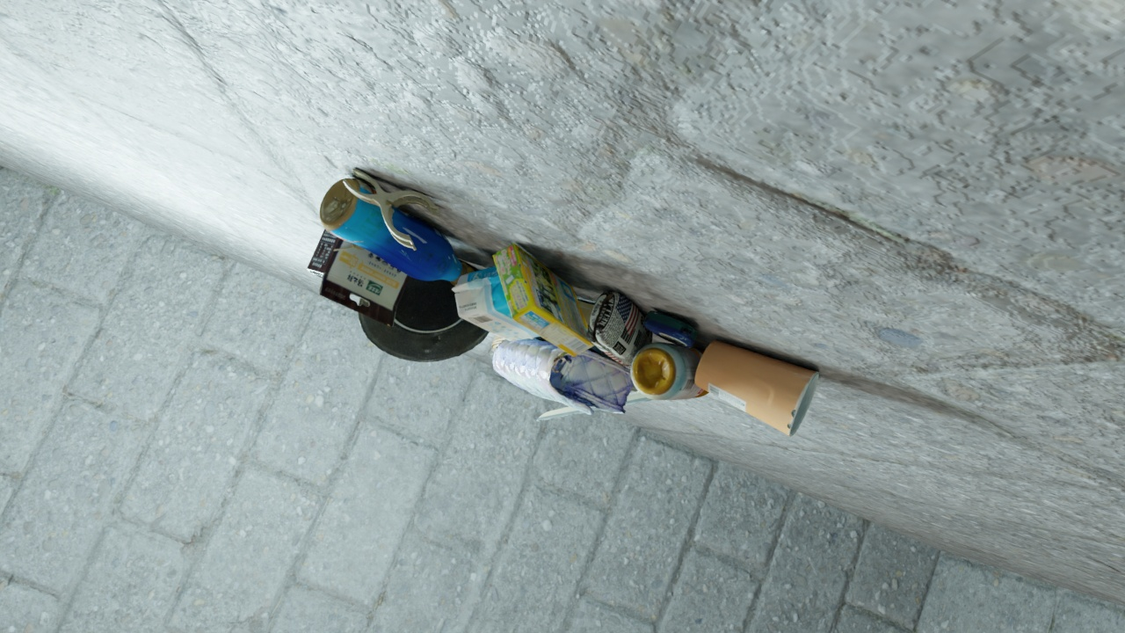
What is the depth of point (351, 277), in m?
0.938
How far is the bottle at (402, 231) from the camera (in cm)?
93.3
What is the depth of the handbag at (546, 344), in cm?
125.1
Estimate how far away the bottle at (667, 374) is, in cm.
99.8
